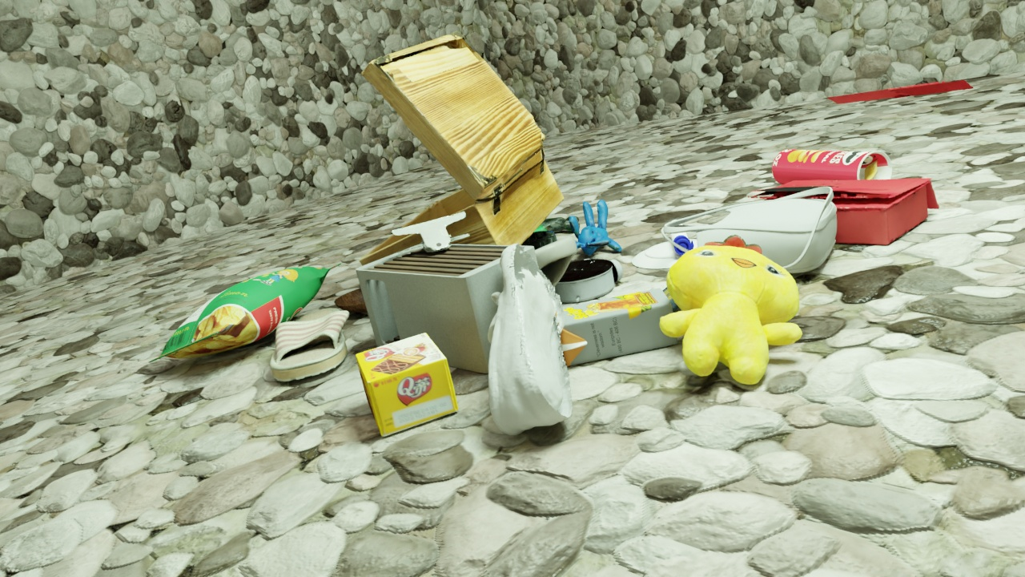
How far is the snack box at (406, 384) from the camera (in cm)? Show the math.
Edges: (366, 396), (450, 370)
Actual span ≈ 9.3 cm
Span in pixels = √((450 - 366)² + (396 - 370)²) = 88 px
Focal length ≈ 730 px
Depth = focal length · actual span / span in pixels = 730 · 9.3 / 88 = 77.1 cm
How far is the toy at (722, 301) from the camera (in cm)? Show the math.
Edges: (736, 236), (736, 381)
Actual span ≈ 14.7 cm
Span in pixels = 381 - 236 = 145 px
Depth = focal length · actual span / span in pixels = 730 · 14.7 / 145 = 74.0 cm
